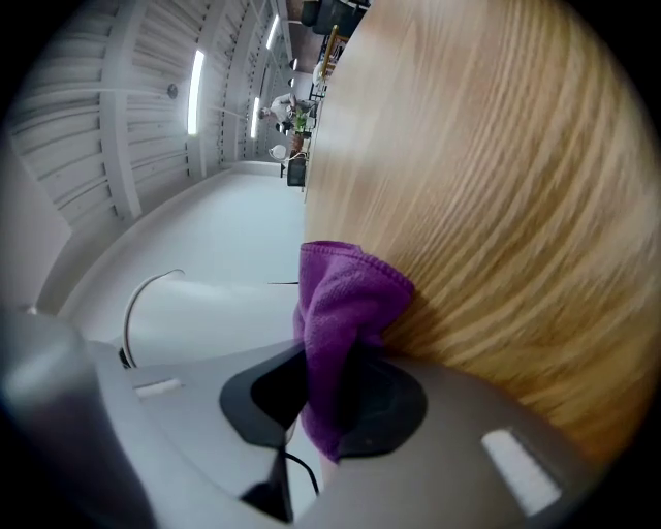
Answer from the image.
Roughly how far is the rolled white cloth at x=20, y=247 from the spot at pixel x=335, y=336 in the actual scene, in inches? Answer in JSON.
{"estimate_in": null}
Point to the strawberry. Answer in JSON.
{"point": null}
Give the pixel coordinates of the cloth. Answer in JSON.
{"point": [345, 301]}
Depth reading at the spot at pixel x=397, y=279, in inches? Answer in JSON.
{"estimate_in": 3.2}
